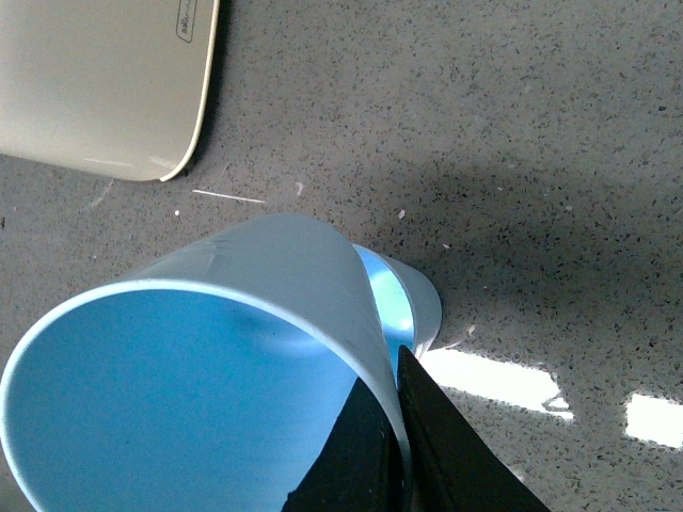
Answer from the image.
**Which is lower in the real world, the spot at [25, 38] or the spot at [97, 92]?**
The spot at [97, 92].

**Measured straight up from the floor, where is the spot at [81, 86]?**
Approximately 0.102 m.

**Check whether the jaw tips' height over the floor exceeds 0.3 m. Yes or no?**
No.

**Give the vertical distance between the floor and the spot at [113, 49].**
Approximately 0.089 m.

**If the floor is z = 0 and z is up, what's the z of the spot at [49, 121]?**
Approximately 0.111 m.

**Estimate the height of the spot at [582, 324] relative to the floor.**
Approximately 0.000 m.

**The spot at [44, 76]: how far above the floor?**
Approximately 0.121 m.

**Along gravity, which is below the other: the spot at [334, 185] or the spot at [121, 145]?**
The spot at [334, 185].

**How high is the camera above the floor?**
Approximately 0.253 m.

